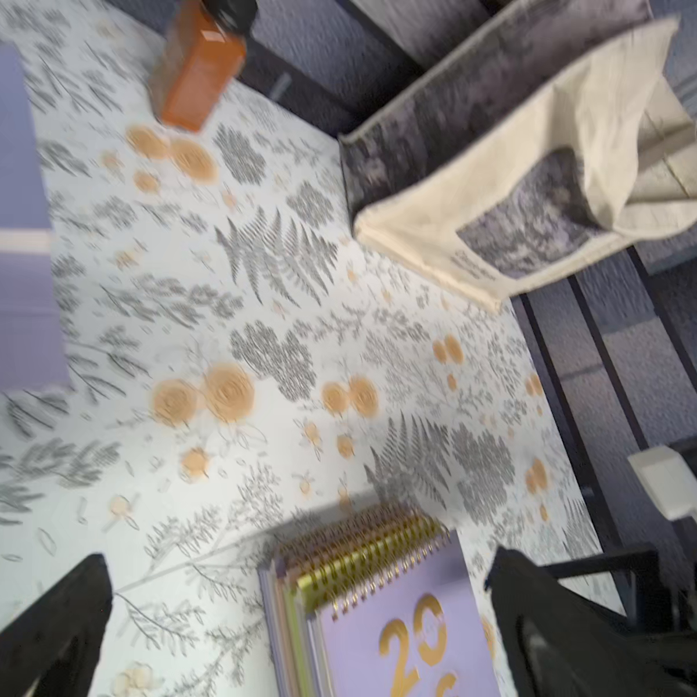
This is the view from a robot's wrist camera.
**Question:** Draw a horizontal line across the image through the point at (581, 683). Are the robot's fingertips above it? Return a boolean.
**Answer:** true

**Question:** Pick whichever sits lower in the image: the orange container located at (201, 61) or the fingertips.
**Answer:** the fingertips

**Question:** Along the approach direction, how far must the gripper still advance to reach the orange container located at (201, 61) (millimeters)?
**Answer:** 282 mm

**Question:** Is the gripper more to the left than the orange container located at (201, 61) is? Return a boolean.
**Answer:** false

